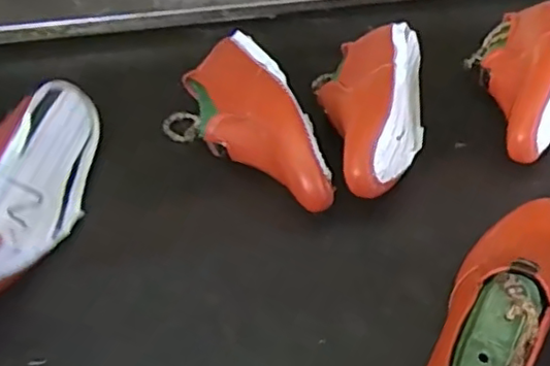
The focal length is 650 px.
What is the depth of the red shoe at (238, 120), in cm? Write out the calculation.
Edge pixels: (170, 115), (333, 202)
Physical size across the line of sight ≈ 19.1 cm
Apparent size = √((333 - 170)² + (202 - 115)²) = 185 px
Depth = focal length × physical size / apparent size = 650 × 19.1 / 185 = 67.1 cm
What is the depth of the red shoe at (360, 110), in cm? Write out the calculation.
Edge pixels: (375, 28), (374, 198)
Physical size across the line of sight ≈ 18.3 cm
Apparent size = √((375 - 374)² + (198 - 28)²) = 170 px
Depth = focal length × physical size / apparent size = 650 × 18.3 / 170 = 70.0 cm
